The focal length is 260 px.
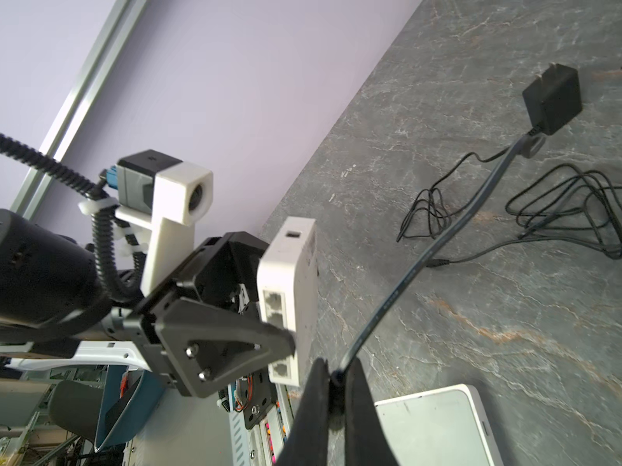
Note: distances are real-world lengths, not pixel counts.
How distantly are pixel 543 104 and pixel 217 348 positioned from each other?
1.104 feet

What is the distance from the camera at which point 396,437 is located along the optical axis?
0.257 metres

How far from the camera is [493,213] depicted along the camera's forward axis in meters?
0.261

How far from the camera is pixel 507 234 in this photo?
24.4cm

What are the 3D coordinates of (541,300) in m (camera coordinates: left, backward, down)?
(-0.196, -0.207, 0.054)

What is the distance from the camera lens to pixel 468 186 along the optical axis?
293 millimetres

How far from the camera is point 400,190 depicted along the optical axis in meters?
0.370

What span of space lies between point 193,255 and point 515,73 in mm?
414

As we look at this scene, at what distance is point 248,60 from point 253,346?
0.533m

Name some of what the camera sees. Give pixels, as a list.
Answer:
- cable (401, 290)

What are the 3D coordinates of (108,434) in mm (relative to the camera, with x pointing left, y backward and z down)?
(460, -661, 432)

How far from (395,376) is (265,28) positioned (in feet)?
1.960

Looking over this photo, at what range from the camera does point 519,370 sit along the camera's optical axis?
203 mm

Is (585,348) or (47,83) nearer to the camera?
(585,348)

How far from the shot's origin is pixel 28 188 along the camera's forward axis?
50.8 centimetres

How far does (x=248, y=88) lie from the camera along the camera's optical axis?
21.86 inches

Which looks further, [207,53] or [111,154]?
[111,154]

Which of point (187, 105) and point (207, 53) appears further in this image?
point (187, 105)
